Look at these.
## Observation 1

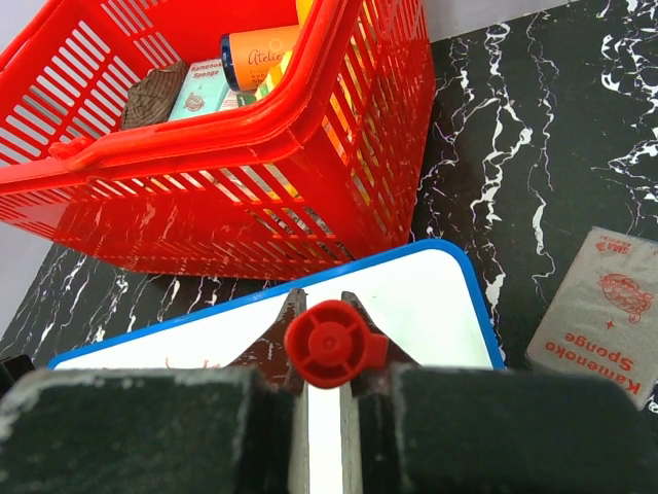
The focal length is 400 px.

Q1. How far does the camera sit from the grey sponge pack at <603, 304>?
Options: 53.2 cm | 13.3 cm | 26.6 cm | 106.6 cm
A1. 26.6 cm

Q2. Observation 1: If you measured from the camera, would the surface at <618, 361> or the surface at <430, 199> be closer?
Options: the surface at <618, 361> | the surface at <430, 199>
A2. the surface at <618, 361>

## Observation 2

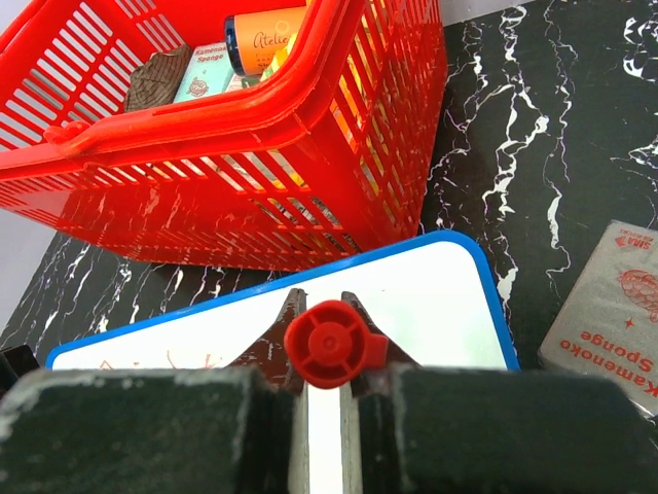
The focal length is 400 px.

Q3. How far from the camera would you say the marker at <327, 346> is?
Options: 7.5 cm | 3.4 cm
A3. 7.5 cm

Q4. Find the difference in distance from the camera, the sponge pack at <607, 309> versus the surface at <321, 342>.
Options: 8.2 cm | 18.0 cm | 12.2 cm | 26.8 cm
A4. 18.0 cm

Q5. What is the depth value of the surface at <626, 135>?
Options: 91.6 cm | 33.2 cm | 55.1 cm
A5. 33.2 cm

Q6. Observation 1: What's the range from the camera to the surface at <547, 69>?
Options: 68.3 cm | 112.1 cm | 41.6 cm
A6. 41.6 cm

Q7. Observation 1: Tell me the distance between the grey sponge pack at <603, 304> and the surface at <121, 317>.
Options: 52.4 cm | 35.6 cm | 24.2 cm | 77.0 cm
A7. 52.4 cm

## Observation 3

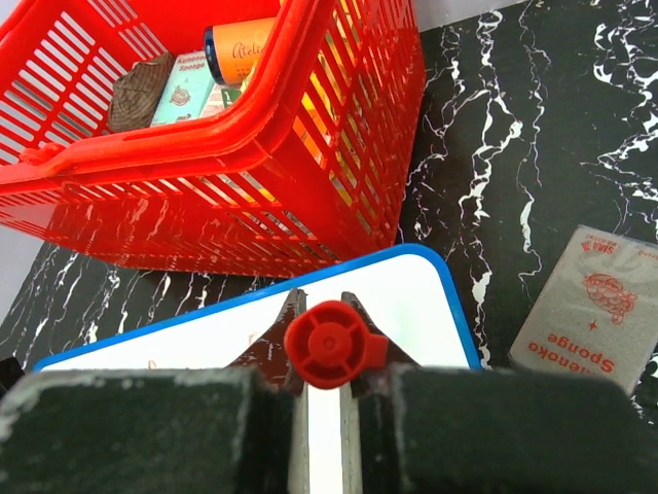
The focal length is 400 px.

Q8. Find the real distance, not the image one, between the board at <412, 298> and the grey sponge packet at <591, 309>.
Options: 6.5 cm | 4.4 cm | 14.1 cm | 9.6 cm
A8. 14.1 cm

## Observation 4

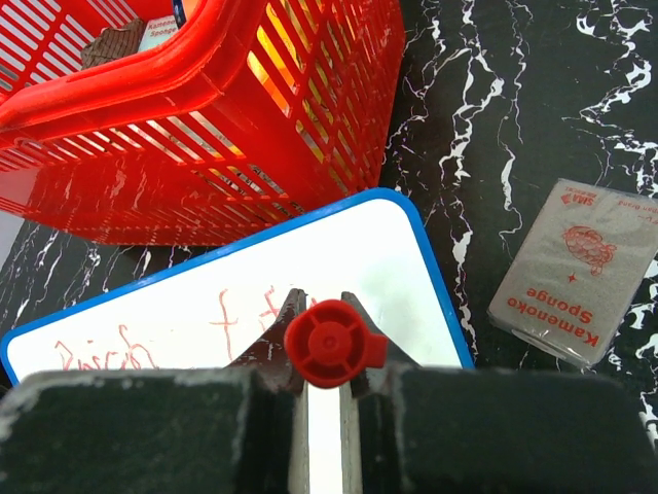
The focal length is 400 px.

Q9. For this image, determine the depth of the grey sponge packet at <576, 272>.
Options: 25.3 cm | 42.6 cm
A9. 25.3 cm

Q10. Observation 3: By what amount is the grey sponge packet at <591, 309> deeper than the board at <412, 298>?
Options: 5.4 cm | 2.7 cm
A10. 5.4 cm

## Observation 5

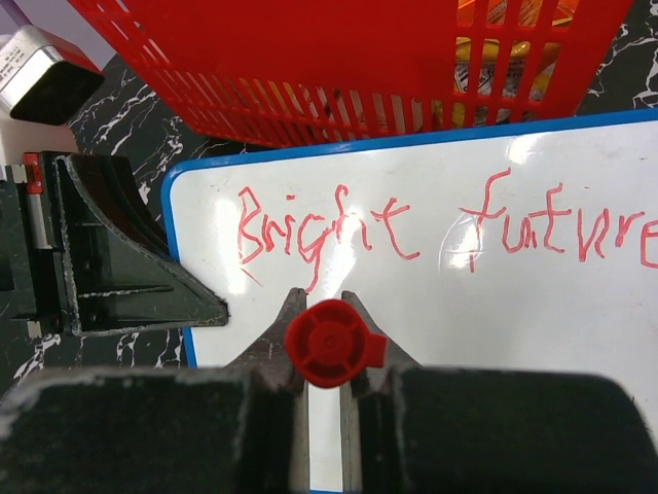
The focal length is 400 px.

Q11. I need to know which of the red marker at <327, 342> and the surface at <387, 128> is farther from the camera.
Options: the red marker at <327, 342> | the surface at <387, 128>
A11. the surface at <387, 128>

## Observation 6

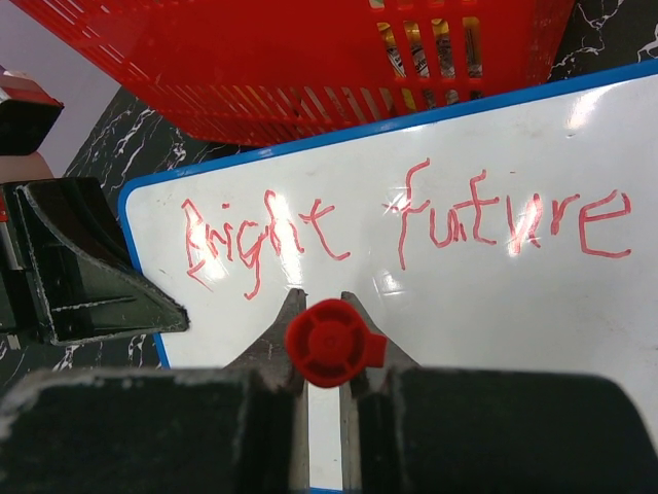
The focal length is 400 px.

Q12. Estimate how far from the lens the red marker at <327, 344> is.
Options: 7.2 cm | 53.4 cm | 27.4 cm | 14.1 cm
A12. 7.2 cm

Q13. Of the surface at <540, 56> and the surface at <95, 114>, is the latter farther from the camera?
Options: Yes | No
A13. Yes

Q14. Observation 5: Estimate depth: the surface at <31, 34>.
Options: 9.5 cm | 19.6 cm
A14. 19.6 cm

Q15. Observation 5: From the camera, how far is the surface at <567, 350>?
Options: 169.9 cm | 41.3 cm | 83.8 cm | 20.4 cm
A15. 20.4 cm

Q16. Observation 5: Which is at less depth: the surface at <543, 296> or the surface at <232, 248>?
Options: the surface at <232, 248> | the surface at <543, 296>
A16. the surface at <543, 296>

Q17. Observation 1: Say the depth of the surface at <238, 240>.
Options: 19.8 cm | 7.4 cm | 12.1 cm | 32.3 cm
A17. 32.3 cm

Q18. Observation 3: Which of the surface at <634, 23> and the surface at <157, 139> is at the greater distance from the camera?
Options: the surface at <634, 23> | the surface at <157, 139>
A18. the surface at <634, 23>

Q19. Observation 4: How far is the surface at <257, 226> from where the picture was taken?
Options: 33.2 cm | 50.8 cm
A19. 33.2 cm

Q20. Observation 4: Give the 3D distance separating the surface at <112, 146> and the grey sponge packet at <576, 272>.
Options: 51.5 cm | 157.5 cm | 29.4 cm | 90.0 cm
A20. 29.4 cm

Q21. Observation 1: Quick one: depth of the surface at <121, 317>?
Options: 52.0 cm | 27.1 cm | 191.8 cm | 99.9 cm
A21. 52.0 cm

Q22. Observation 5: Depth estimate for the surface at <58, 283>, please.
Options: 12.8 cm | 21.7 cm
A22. 21.7 cm

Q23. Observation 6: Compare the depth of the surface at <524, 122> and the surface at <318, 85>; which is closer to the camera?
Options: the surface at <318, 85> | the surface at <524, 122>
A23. the surface at <524, 122>

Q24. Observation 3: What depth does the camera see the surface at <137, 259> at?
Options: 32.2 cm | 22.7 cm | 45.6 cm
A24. 45.6 cm

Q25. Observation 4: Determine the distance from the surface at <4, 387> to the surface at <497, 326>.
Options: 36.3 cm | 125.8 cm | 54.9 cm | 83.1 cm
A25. 36.3 cm

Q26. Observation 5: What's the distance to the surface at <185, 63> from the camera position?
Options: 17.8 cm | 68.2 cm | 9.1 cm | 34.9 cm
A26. 34.9 cm

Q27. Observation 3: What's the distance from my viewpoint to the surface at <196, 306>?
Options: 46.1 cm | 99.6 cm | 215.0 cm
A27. 46.1 cm

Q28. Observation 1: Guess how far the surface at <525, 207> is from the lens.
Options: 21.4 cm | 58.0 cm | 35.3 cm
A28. 35.3 cm

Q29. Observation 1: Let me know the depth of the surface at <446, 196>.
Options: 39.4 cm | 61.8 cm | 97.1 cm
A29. 39.4 cm

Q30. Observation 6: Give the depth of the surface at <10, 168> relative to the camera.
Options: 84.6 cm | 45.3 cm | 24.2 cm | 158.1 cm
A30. 24.2 cm

